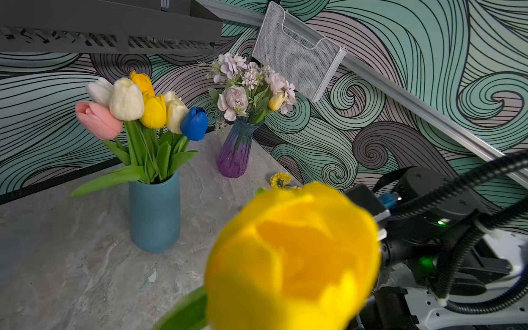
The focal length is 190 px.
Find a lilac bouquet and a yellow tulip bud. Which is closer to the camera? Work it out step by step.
Lilac bouquet: at (257, 92), depth ≈ 49.0 cm
Yellow tulip bud: at (142, 79), depth ≈ 24.1 cm
Comparison: 24.1 < 49.0
Closer to the camera: yellow tulip bud
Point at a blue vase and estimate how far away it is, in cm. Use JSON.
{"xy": [154, 200], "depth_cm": 30.5}
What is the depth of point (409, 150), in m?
0.560
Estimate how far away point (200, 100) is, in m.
0.675
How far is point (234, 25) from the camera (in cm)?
57.8
